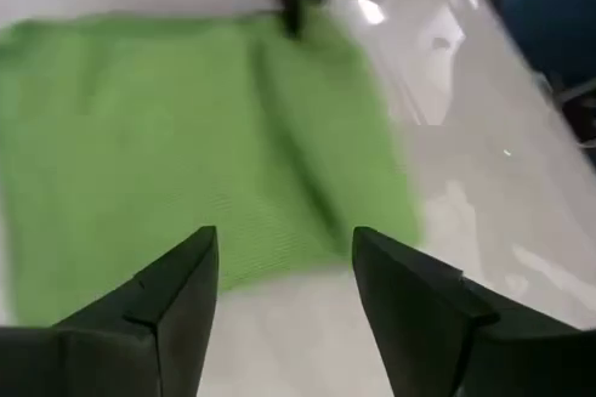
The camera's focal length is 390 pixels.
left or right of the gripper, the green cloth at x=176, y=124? left
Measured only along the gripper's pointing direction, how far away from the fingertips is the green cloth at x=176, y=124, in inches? 4.0
